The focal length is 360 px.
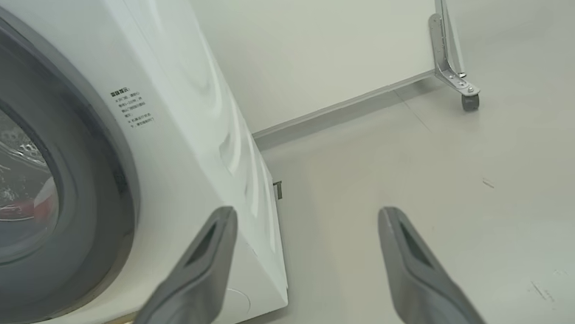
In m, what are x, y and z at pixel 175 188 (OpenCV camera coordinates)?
(-0.147, 0.034, 0.471)

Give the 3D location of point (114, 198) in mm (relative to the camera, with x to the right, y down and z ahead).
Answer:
(-205, 43, 426)

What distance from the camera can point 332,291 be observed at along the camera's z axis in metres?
0.647

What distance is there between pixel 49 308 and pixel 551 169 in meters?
0.926

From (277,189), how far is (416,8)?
61.1cm

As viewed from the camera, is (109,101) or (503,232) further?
(503,232)

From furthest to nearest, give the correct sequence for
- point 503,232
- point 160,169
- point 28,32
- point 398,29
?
1. point 398,29
2. point 503,232
3. point 160,169
4. point 28,32

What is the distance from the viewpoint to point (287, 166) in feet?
3.610

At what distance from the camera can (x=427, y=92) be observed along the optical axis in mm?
1175

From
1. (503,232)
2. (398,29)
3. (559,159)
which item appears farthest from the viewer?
(398,29)

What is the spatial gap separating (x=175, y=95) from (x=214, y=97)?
9.65 inches

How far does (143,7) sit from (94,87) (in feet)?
0.458

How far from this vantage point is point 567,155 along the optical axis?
73.4 cm

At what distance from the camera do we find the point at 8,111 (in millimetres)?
401

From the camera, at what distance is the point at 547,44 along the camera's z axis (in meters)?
1.174

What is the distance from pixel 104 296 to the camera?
54.0 centimetres

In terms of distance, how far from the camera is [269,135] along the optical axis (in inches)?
48.58

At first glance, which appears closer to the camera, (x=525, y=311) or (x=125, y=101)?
(x=125, y=101)

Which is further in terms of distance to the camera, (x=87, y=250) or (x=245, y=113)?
(x=245, y=113)

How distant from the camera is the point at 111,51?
39.4 centimetres

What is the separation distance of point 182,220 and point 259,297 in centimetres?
20.5

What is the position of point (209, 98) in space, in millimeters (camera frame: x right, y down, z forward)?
(-138, -110, 653)

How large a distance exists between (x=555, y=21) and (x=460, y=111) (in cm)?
64.5
